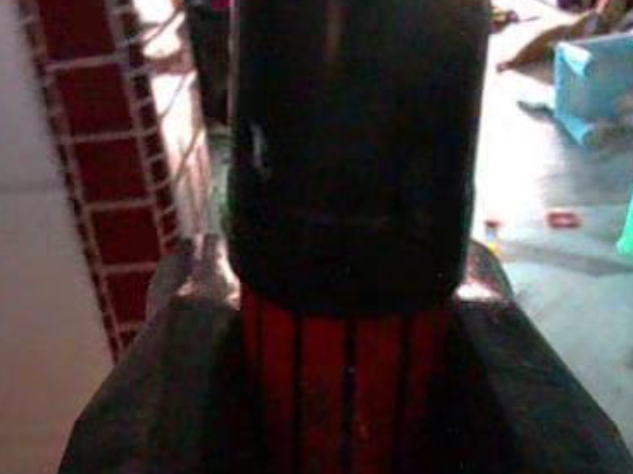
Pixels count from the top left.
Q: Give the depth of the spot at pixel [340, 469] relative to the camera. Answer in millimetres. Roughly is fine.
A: about 71 mm
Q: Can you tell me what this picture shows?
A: A blurry close-up of a big dark object above a red striped surface, with dark red tiles on the left and a bright, cluttered floor with a light blue item on the right.
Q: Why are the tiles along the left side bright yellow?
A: They're dark red, not yellow.
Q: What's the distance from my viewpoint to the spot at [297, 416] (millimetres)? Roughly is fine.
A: about 68 mm
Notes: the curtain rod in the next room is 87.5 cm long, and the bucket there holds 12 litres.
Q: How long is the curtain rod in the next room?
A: 87.5 cm
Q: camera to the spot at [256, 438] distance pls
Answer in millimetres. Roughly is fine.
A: about 72 mm
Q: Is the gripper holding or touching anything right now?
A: It seems to be holding a dark, rounded object, though the blur makes it hard to say what it is.
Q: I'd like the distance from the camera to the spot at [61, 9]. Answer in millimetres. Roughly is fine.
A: about 388 mm
